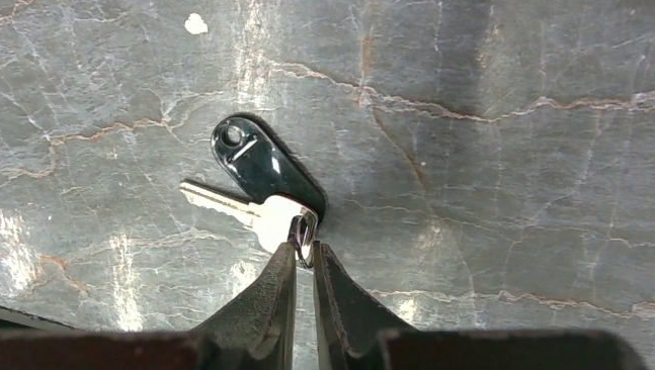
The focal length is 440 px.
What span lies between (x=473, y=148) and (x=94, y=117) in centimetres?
13.1

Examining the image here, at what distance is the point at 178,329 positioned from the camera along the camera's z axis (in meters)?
0.19

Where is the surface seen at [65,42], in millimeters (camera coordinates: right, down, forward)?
(-89, -48, 145)

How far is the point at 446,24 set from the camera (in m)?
0.12

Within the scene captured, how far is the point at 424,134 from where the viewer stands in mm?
136

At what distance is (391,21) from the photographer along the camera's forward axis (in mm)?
124

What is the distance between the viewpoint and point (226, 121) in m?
0.14

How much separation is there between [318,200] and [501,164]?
5.9 centimetres

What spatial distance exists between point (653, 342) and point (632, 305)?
0.02 metres

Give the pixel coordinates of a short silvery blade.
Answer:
(221, 200)

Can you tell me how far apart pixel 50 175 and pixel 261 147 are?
94 mm

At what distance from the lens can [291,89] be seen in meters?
0.14

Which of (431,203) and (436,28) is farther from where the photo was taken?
(431,203)

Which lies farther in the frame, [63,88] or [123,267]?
[123,267]

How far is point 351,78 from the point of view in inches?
5.22

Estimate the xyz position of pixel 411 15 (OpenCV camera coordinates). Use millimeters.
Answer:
(23, -47, 123)

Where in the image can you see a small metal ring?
(303, 236)

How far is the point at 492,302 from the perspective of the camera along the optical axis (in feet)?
0.51

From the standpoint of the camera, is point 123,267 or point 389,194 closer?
point 389,194
